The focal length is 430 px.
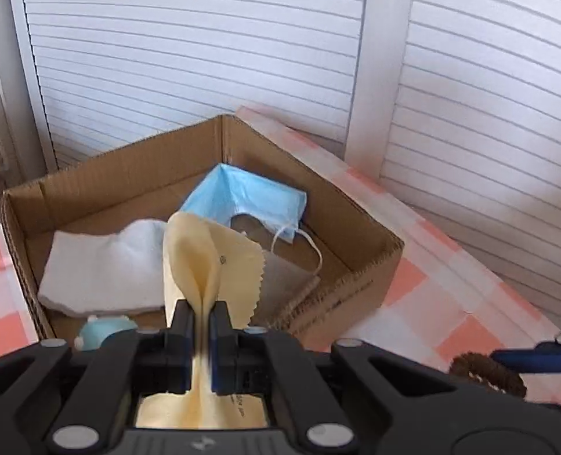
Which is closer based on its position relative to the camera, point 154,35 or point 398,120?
point 398,120

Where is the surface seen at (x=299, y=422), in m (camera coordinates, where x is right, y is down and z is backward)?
(0.004, 0.032, -0.067)

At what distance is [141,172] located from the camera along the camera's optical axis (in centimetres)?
42.0

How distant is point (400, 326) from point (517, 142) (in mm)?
252

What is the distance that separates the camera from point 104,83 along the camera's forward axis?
28.72 inches

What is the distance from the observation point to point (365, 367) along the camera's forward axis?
8.7cm

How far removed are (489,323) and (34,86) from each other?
97.3cm

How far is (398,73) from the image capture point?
0.451m

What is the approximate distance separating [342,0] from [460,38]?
152mm

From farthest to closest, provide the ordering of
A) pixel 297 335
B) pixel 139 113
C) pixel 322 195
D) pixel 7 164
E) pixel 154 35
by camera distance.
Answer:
pixel 7 164 > pixel 139 113 > pixel 154 35 > pixel 322 195 > pixel 297 335

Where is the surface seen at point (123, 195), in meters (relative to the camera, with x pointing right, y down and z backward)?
(-0.159, -0.032, -0.419)

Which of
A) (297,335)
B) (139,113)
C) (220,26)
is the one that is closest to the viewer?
(297,335)

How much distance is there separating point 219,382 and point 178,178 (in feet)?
1.232

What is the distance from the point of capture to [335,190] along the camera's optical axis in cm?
35.8

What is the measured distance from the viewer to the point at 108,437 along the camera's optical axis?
5.8 cm

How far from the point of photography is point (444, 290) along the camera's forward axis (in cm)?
38.5

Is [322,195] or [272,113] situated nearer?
[322,195]

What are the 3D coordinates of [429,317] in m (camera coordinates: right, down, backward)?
(0.132, 0.079, -0.361)

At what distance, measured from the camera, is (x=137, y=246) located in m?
0.350

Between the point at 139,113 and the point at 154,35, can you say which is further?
the point at 139,113

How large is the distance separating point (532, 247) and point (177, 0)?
595 mm

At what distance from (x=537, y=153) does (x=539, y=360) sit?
30.3 cm

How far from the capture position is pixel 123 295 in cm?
32.0
